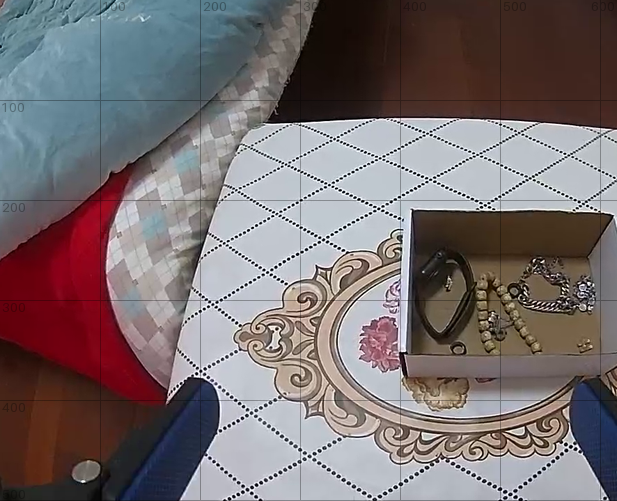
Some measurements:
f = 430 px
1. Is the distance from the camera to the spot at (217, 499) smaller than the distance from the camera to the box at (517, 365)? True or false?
false
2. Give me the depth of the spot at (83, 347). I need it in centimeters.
Along the camera's viewing axis, the spot at (83, 347) is 52.2 cm out.
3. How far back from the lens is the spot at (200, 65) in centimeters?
Looking through the camera, the spot at (200, 65) is about 48.3 cm away.
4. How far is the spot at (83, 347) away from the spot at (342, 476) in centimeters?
The spot at (83, 347) and the spot at (342, 476) sit about 40.5 cm from each other.
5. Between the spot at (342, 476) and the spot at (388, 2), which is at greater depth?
Between the spot at (342, 476) and the spot at (388, 2), the more distant from the lens is the spot at (388, 2).
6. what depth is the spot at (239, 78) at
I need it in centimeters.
The depth of the spot at (239, 78) is 57.5 cm.
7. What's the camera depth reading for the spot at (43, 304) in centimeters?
The depth at the spot at (43, 304) is 47.8 cm.
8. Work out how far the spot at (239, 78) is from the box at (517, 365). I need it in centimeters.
Going straight from the spot at (239, 78) to the box at (517, 365) covers 51.3 cm.
